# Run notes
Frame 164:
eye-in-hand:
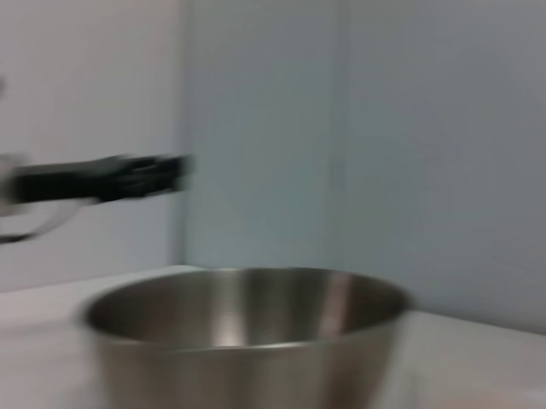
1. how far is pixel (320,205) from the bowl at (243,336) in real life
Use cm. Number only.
37.3
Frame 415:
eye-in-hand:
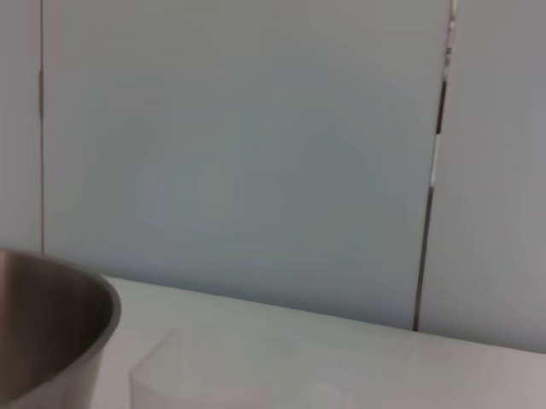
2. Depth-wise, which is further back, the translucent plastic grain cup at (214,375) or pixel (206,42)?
pixel (206,42)
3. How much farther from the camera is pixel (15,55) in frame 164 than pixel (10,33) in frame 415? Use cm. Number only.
21.7
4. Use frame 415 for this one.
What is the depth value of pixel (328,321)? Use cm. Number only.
46.5
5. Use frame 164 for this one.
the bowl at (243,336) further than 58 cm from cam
No
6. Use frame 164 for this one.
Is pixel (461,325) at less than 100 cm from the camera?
Yes
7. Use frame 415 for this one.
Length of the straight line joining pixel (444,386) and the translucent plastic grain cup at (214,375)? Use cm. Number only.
15.8
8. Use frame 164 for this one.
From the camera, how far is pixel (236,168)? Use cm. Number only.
91.9
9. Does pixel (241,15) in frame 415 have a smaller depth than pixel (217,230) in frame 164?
Yes
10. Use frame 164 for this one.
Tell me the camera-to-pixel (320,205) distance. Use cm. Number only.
79.1
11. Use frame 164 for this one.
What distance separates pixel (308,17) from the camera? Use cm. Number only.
79.1
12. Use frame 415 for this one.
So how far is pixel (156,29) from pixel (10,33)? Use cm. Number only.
17.5
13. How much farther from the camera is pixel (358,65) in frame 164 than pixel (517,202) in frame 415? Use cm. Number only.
31.1
